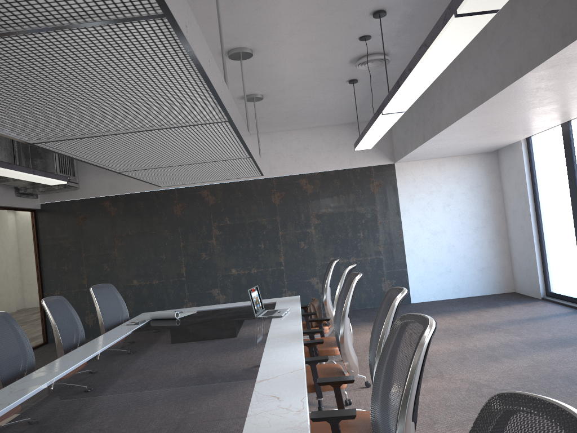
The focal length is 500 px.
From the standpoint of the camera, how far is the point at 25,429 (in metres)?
2.32

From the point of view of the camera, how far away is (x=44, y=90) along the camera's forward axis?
2356 mm

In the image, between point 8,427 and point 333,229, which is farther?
point 333,229

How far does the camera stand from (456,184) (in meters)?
9.03

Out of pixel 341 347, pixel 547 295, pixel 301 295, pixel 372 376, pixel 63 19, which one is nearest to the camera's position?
pixel 63 19

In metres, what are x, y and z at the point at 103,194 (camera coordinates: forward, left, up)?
(9.11, 3.38, 0.41)

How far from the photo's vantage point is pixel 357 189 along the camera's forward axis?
29.7 ft

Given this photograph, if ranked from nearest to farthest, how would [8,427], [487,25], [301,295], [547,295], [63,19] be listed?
[63,19], [8,427], [487,25], [547,295], [301,295]

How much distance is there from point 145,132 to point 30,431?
1.96 metres

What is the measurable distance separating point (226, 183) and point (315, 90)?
120 inches

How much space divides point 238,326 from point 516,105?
139 inches

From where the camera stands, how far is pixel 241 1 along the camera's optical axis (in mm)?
3901

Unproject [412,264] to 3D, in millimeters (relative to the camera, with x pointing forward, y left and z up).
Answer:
(9000, -2228, -868)

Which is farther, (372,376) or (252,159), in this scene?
(252,159)

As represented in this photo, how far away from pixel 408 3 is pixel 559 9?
4.23 feet

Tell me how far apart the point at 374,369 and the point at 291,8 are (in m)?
3.03

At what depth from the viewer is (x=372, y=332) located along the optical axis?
9.31 ft

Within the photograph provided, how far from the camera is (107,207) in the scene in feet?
29.9

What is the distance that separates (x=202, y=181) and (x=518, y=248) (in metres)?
5.60

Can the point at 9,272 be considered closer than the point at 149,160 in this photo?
No

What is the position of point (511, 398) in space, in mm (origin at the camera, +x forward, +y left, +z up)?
(993, -443, -361)

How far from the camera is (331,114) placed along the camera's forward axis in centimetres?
819

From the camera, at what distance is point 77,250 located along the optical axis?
9.09 meters
